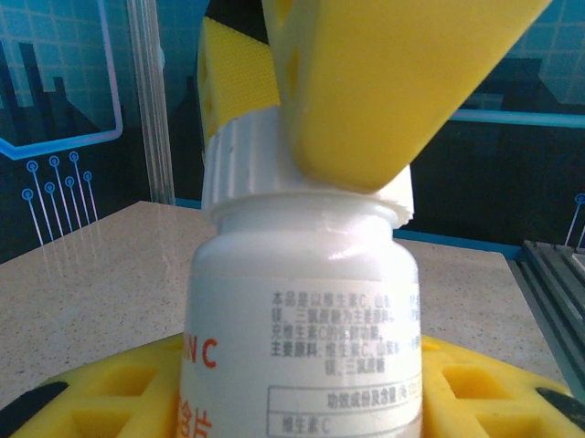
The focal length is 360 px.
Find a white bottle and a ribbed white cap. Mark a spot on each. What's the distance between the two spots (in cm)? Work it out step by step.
White bottle: pixel (302, 347), depth ≈ 5.3 cm
Ribbed white cap: pixel (249, 161), depth ≈ 6.0 cm
Offset in the image plane ≈ 3.0 cm
Depth offset = 6.0 - 5.3 = 0.7 cm
Distance = √(offset in the image plane² + depth offset²) = √(3.0² + 0.7²) = 3.1 cm
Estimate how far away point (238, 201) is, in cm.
6.1
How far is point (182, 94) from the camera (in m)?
0.72
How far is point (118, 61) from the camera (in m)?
0.66
